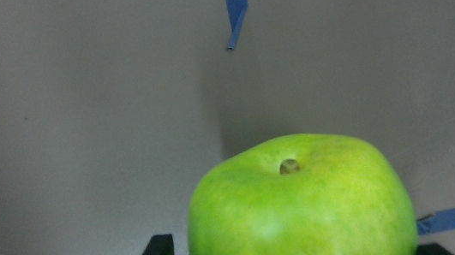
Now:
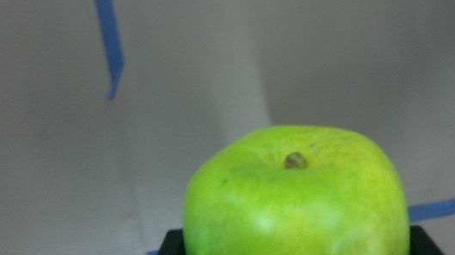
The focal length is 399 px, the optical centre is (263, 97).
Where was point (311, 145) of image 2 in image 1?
moved
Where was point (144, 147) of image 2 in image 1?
[359, 78]
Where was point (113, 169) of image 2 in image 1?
[317, 111]
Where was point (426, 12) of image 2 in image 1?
out of view
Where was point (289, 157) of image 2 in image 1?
moved
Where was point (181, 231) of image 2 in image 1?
on the gripper
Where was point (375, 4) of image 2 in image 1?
out of view
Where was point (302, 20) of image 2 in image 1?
out of view
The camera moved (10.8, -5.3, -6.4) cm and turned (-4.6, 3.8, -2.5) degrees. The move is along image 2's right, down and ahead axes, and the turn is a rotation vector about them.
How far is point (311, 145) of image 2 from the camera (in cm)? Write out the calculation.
In image 1: it moved, so can't triangulate
Depth: about 15.9 cm
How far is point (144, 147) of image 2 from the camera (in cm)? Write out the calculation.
In image 1: (359, 78)
Lens distortion: small
Without the rotation = (359, 78) rotated by (4.6, -3.8, 2.5) degrees = (333, 50)
Disparity in x = 333 - 144 = 189 px
Pixels from centre = 333 - 263 = 70 px
Depth = (focal length * move right - pixels from centre * move ahead) / disparity = (399 * 10.8 - 70 * (-6.4)) / 189 = (4309.2 - (-448)) / 189 = 4757.2 / 189 = 25.2 cm
